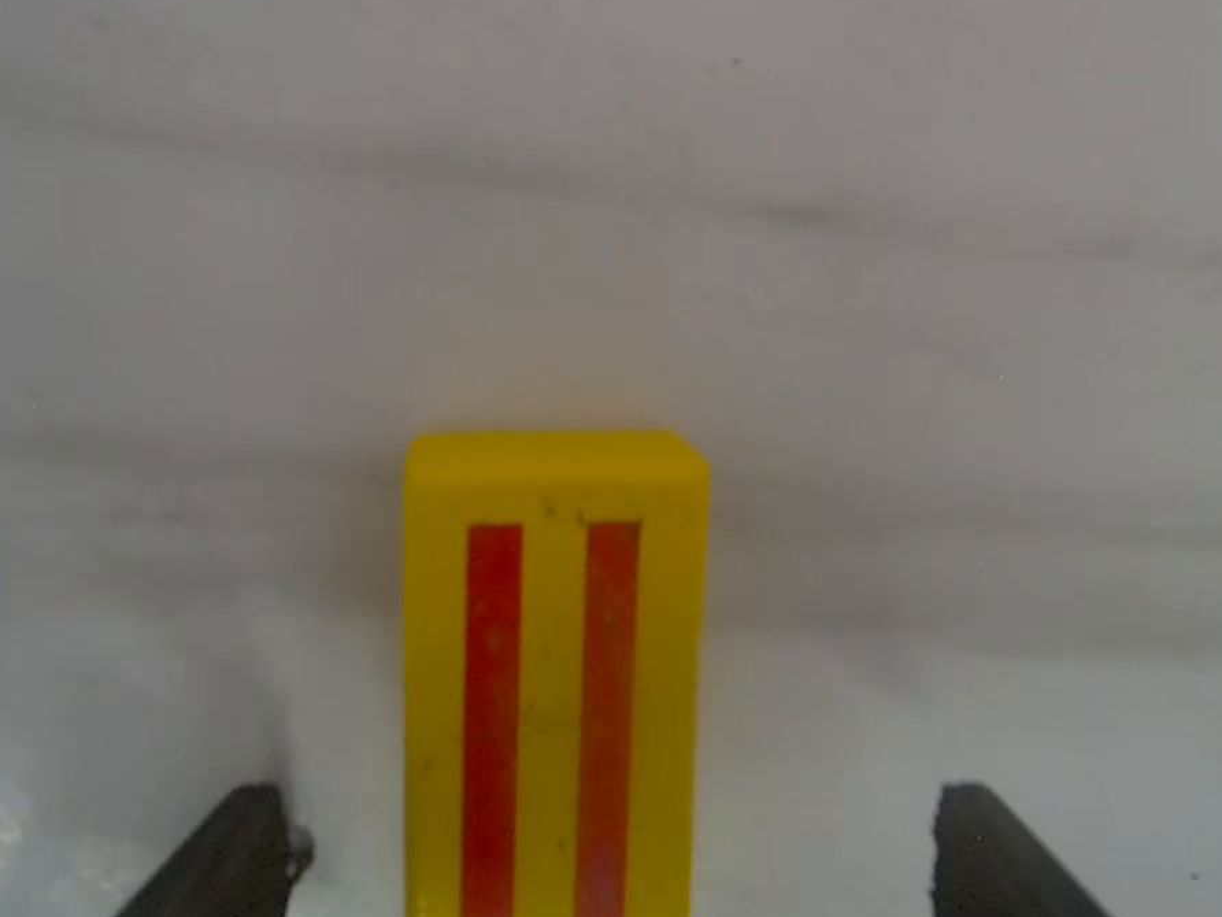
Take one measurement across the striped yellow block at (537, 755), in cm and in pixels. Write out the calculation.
True size ~ 2.7 cm
Endpoints: (406, 755), (693, 755)
Size in pixels = 693 - 406 = 287 px
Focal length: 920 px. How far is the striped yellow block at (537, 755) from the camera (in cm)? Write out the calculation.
Depth = focal length * true size / size in pixels = 920 * 2.7 / 287 = 8.7 cm
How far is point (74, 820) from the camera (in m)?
0.094
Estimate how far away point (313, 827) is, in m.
0.098
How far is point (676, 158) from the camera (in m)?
0.095
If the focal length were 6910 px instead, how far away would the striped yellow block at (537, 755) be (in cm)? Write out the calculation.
Depth = focal length * true size / size in pixels = 6910 * 2.7 / 287 = 65.0 cm
